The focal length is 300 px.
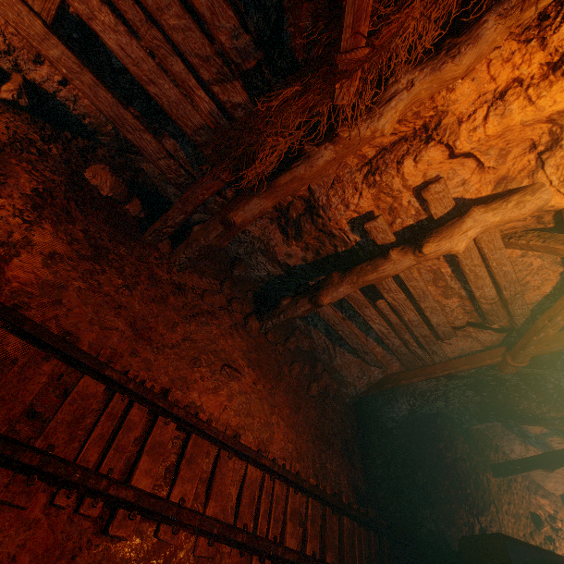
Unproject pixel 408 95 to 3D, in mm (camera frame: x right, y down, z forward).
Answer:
(1013, -1497, 2429)

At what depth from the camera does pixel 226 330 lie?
13.2 feet

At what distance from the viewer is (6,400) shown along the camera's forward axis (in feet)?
6.44

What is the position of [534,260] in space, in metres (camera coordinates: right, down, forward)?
(3.31, -0.28, 3.95)

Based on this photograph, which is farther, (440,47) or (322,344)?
(322,344)

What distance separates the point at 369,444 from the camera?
6.06 metres

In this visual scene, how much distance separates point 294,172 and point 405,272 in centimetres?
211

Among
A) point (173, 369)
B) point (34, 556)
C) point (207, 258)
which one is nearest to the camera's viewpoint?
point (34, 556)

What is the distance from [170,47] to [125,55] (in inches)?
16.7

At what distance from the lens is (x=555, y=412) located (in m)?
6.44

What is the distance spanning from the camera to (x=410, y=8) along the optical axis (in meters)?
2.04

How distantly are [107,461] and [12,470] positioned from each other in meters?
0.59

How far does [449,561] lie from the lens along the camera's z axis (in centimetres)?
504

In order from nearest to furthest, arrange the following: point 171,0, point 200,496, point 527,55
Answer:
point 527,55, point 171,0, point 200,496

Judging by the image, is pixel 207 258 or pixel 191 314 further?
pixel 207 258

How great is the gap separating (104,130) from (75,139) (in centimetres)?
33

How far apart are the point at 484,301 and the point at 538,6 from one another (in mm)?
3260

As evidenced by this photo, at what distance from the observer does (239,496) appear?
3086 mm

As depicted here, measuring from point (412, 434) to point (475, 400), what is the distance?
1.87 metres

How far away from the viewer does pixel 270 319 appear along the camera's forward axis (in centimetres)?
443

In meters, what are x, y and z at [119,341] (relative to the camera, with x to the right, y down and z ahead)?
(-1.57, 0.58, 2.81)

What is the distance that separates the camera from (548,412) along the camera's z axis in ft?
21.4

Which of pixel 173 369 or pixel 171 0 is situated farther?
pixel 173 369
